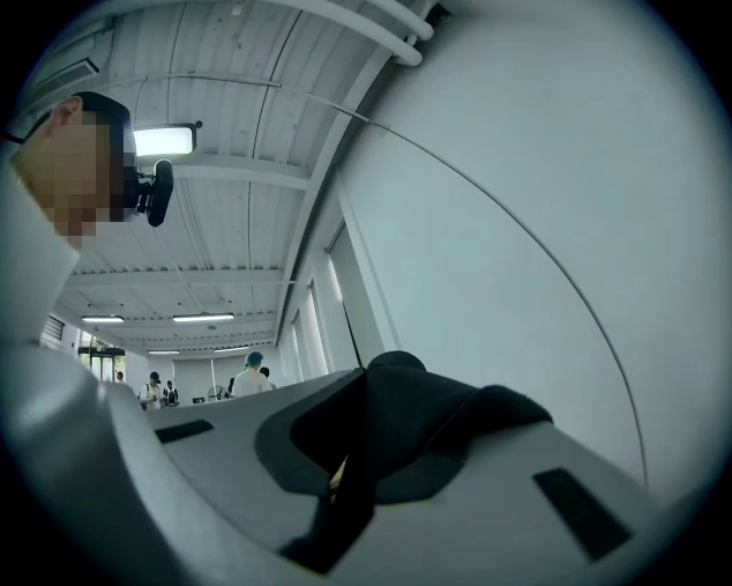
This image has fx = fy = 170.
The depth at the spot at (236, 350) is 13.2 feet.
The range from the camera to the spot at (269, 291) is 10.5 feet.
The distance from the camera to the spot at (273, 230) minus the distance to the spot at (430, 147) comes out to 4.3 feet.
